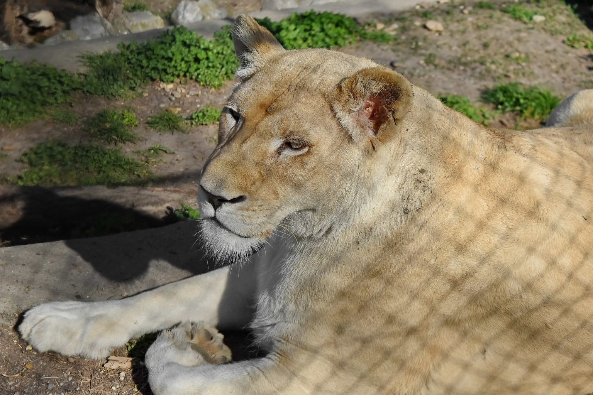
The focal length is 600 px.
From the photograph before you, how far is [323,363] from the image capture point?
2.87 m

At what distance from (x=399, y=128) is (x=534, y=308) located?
109 centimetres

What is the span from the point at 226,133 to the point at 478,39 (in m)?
6.01

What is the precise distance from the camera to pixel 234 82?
21.8 feet

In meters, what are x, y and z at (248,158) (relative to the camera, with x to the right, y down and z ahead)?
(-0.21, -0.17, 2.61)

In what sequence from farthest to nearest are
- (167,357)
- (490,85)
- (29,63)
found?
(490,85) → (29,63) → (167,357)

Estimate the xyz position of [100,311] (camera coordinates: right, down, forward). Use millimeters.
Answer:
(-1143, 664, 3471)

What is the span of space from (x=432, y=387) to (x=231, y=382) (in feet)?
3.32

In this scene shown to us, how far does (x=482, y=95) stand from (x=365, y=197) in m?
4.60

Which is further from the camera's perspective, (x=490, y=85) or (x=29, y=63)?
(x=490, y=85)

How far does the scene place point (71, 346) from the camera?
3.34 meters

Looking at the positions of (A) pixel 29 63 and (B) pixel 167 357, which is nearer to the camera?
(B) pixel 167 357

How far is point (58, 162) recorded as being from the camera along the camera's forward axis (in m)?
5.14

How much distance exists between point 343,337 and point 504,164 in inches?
44.1

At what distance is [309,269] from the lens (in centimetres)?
293

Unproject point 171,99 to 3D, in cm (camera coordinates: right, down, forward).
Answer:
(-136, -107, 651)

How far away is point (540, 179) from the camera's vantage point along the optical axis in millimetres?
2838

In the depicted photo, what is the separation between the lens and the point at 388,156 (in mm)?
2688

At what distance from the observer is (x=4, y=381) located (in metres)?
3.15

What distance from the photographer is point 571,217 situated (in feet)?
9.26

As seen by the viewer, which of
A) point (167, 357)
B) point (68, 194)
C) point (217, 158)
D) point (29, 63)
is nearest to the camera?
point (217, 158)

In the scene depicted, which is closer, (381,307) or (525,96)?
(381,307)

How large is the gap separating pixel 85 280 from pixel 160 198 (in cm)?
122
